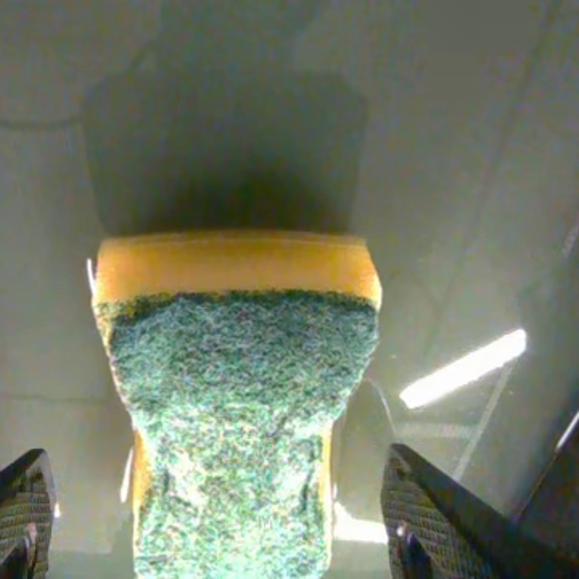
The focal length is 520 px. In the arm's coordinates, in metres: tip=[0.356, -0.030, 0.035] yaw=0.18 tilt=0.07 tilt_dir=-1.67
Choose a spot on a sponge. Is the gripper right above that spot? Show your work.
Sponge: at (237, 312)
Spot straight below the gripper: (218, 422)
Offset right in the picture ≈ 0.003 m
Offset up in the picture ≈ 0.026 m
Picture right, in the arm's axes = (cos(yaw), sin(yaw)) = (cos(0.18), sin(0.18)) = (0.984, 0.179)
Picture up, in the arm's axes = (-sin(yaw), cos(yaw)) = (-0.179, 0.984)
Move = offset right × picture right + offset up × picture up = 0.003 × (0.984, 0.179) + 0.026 × (-0.179, 0.984) = (-0.002, 0.026) m
Target = tip + move = (0.356, -0.030) + (-0.002, 0.026) = (0.354, -0.004) m
Distance to move = √((-0.002)² + 0.026²) = 0.026 m
Lined up (within 0.02 m)? 0.026 ≥ 0.02, so no
